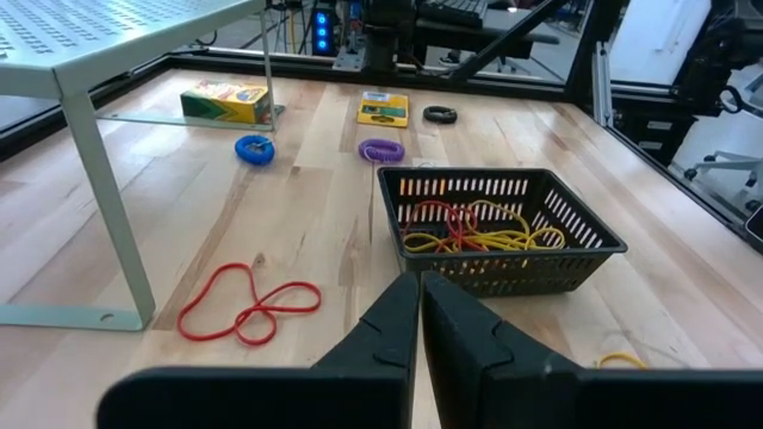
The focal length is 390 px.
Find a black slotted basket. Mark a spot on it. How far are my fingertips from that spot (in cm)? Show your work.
Where the fingertips would meet: at (420, 285), depth ≈ 11.0 cm
Black slotted basket: at (496, 273), depth ≈ 25.9 cm
Ahead = object depth - fingertip depth = 25.9 - 11.0 = 14.9 cm
Right of the fingertips ≈ 6.5 cm
Down from the fingertips ≈ 1.8 cm
Straight-line distance = √(ahead² + right² + down²) = √(14.9² + 6.5² + 1.8²) = 16.4 cm
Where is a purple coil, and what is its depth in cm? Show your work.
Location: (383, 150)
Opposite edges: (359, 148), (404, 153)
Size in pixels = √((404 - 359)² + (153 - 148)²) = 45 px
Real size ≈ 5.4 cm
Distance = focal length · real size / size in pixels = 390 · 5.4 / 45 = 46.8 cm
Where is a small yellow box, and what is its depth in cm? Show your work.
Location: (223, 101)
Opposite edges: (180, 97), (268, 105)
Size in pixels = √((268 - 180)² + (105 - 97)²) = 88 px
Real size ≈ 11.1 cm
Distance = focal length · real size / size in pixels = 390 · 11.1 / 88 = 49.2 cm
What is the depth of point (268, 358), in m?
0.23
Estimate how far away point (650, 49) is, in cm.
345.8
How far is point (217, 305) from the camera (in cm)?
25.4
